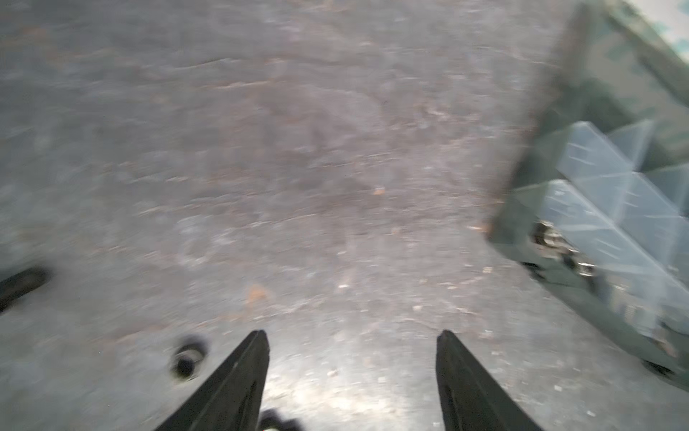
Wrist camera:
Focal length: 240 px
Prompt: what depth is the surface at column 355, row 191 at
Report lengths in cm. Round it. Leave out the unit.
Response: 23

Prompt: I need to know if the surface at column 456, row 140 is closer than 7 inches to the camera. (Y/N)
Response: N

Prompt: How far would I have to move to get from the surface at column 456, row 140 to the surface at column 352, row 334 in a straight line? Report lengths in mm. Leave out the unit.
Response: 214

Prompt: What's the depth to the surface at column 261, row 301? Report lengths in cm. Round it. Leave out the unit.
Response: 20

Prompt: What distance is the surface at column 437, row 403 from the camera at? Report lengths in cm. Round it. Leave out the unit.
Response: 23

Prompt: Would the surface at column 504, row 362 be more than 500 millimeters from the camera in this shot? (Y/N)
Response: N

